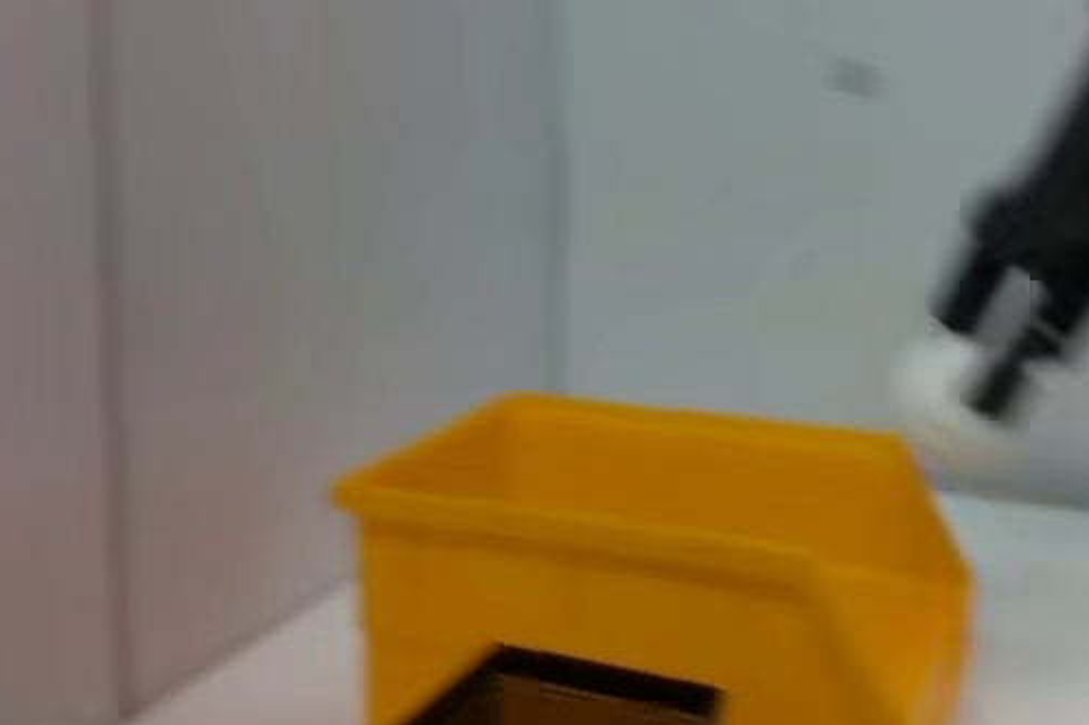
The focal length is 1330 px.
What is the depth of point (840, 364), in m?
0.862
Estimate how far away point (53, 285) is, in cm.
50.7
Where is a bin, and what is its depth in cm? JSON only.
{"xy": [658, 531], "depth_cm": 44.3}
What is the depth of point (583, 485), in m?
0.591
